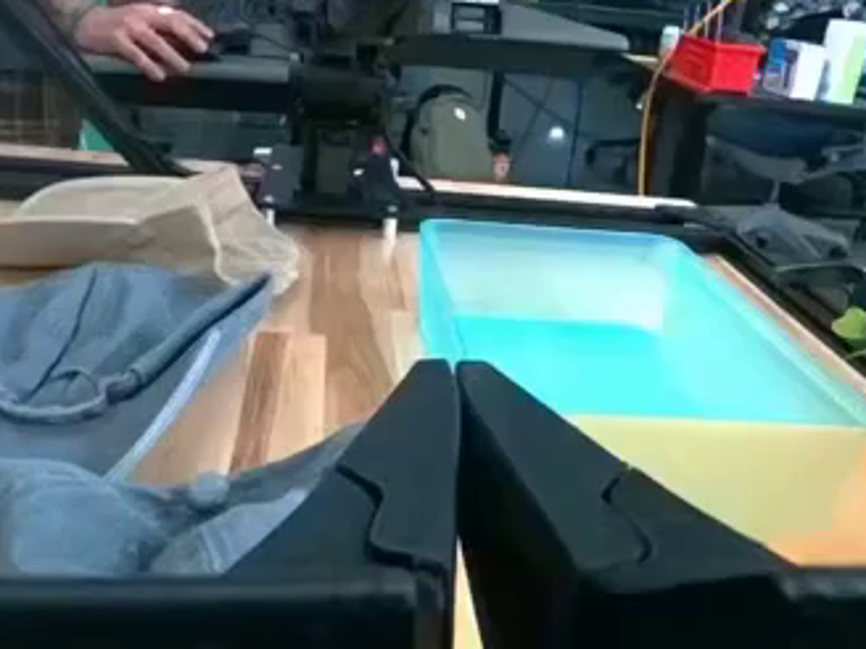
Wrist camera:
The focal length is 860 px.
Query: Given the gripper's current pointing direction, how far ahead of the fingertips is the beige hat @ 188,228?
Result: 405mm
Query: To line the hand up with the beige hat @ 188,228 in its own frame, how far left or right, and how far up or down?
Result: Left: 127mm, down: 119mm
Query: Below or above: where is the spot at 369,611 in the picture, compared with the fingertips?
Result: Below
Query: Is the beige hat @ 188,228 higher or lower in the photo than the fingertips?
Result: Higher
